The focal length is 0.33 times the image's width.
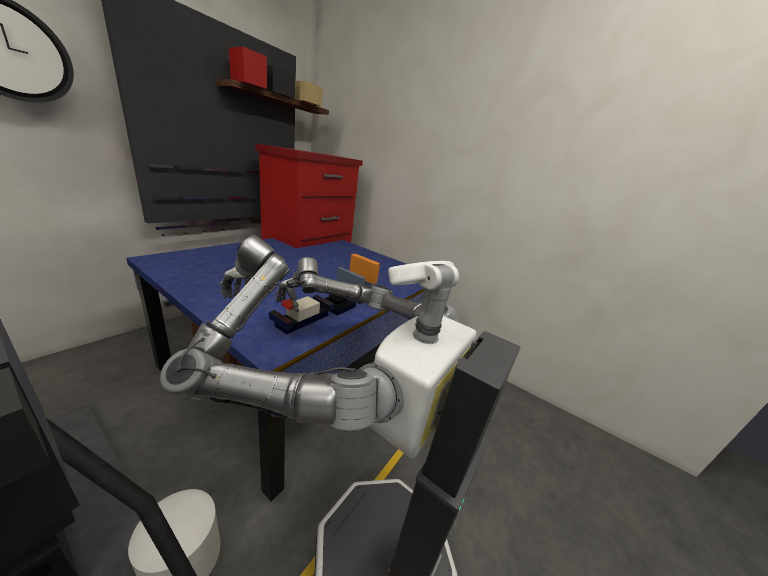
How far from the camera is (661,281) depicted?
1.78 meters

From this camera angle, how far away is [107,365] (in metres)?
2.04

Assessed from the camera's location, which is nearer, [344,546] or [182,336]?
[344,546]

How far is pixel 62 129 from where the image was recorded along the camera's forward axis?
5.713 ft

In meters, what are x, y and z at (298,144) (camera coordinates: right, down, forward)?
(-0.926, -1.553, 3.062)

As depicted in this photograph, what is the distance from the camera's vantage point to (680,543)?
1534 mm

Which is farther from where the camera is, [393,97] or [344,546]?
[393,97]

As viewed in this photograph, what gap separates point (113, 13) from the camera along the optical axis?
162.2 centimetres

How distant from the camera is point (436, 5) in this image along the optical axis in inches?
83.48

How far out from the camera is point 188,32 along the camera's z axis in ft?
6.25

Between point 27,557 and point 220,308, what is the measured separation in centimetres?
97.1

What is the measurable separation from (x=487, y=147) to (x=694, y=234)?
4.505ft

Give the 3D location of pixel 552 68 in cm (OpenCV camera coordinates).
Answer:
(108.9, -141.9, 182.8)

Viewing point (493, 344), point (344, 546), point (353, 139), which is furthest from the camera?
point (353, 139)

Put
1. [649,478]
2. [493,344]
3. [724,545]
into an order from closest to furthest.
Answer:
[493,344] → [724,545] → [649,478]

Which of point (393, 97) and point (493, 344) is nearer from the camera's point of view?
point (493, 344)

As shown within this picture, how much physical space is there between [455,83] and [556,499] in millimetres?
2895

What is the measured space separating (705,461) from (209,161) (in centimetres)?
417.5

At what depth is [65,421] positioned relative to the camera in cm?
159.3

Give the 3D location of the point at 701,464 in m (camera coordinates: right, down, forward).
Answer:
(2.134, 1.186, 1.901)

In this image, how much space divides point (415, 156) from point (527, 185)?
3.225ft

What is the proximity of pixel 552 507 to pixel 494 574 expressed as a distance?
551 millimetres

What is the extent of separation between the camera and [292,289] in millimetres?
1203
